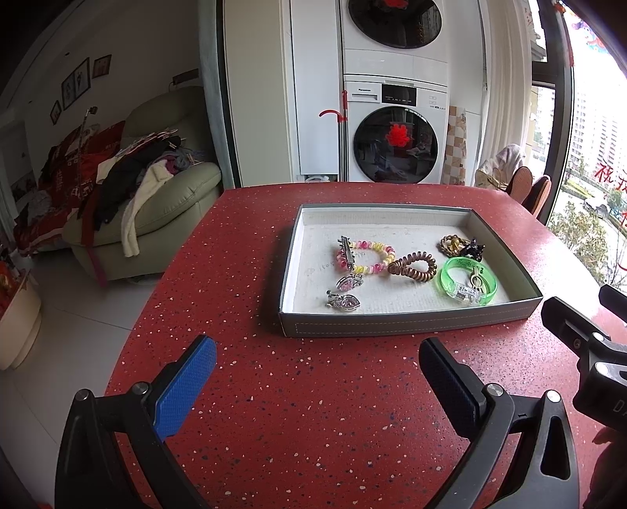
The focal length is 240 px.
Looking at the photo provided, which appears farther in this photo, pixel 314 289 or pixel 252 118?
pixel 252 118

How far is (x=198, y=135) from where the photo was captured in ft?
3.660

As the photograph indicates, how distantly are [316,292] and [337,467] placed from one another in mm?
174

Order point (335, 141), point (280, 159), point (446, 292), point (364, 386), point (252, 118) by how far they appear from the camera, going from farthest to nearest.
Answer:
1. point (335, 141)
2. point (280, 159)
3. point (252, 118)
4. point (446, 292)
5. point (364, 386)

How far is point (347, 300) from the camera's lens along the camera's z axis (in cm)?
23.8

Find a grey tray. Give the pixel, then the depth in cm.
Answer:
(408, 323), 19.7 cm

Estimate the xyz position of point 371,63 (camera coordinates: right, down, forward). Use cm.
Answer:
(28.3, -104.7, 88.5)

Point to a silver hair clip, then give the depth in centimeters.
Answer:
(347, 248), 28.9 centimeters

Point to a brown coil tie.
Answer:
(412, 268)

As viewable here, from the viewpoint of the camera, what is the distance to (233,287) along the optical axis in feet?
0.910

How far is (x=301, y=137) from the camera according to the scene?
1.226 m

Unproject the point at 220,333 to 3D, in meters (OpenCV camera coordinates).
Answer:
(-0.096, 0.066, 0.225)

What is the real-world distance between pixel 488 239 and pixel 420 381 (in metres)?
0.252

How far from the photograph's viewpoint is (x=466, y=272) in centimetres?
26.6

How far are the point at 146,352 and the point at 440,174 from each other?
1552 mm

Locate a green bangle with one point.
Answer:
[468, 279]

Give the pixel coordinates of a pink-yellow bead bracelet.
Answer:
(372, 251)

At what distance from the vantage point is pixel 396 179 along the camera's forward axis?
4.238 ft

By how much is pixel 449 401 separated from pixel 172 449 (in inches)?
7.95

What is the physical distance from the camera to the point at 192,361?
81mm

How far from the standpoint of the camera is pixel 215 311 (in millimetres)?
249

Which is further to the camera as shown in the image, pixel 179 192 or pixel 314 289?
pixel 179 192
